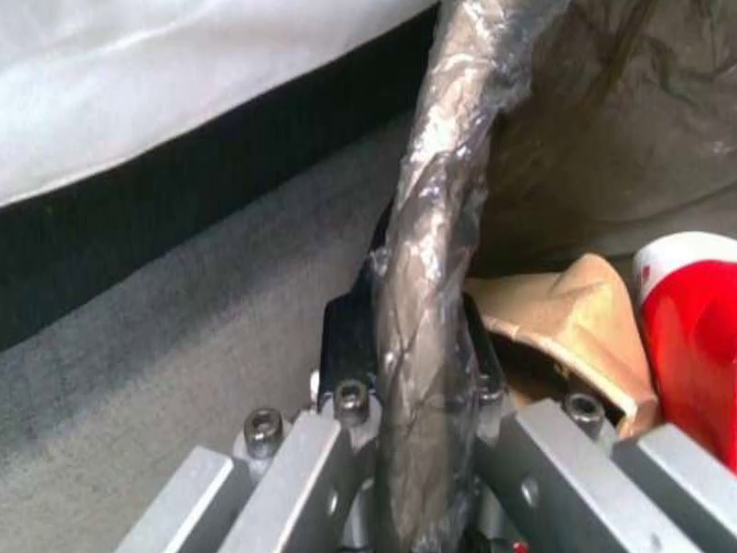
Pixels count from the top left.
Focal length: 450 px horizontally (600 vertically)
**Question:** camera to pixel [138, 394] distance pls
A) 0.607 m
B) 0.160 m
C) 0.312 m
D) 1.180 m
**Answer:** C

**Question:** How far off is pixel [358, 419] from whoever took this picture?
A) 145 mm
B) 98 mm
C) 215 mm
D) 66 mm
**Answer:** B

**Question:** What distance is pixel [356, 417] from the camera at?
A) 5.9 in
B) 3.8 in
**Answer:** B

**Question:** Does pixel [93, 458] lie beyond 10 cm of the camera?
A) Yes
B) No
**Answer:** A

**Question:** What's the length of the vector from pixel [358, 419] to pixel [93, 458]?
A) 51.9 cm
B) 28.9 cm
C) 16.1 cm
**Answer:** B

